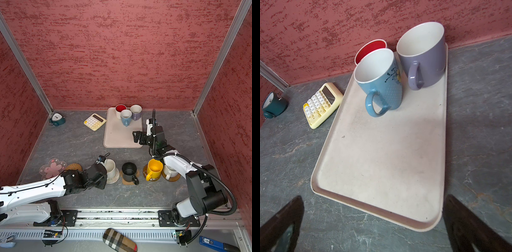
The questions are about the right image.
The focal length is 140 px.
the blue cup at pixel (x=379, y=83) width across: 7.5 cm
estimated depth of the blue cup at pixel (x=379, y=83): 24.8 cm
